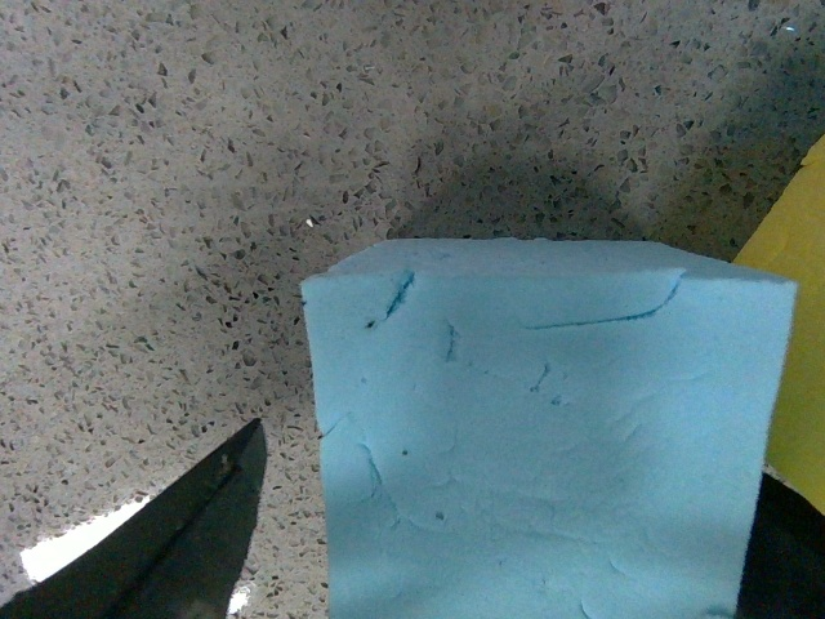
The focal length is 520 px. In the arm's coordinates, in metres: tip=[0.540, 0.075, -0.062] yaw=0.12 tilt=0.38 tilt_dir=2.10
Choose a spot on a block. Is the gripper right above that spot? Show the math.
Block: pixel (548, 440)
Spot straight below the gripper: (453, 430)
Offset right in the image ~ 0.014 m
Offset up in the image ~ 0.012 m
Image right, in the arm's axes = (cos(yaw), sin(yaw)) = (cos(0.12), sin(0.12)) = (0.993, 0.120)
Image up, in the arm's axes = (-sin(yaw), cos(yaw)) = (-0.120, 0.993)
Move = offset right * image right + offset up * image up = 0.014 * (0.993, 0.120) + 0.012 * (-0.120, 0.993) = (0.012, 0.014) m
Goal = tip + move = (0.540, 0.075) + (0.012, 0.014) = (0.552, 0.089) m
Length of the move = sqrt(0.012**2 + 0.014**2) = 0.018 m
Lined up (within 0.02 m)? 0.018 < 0.02, so yes
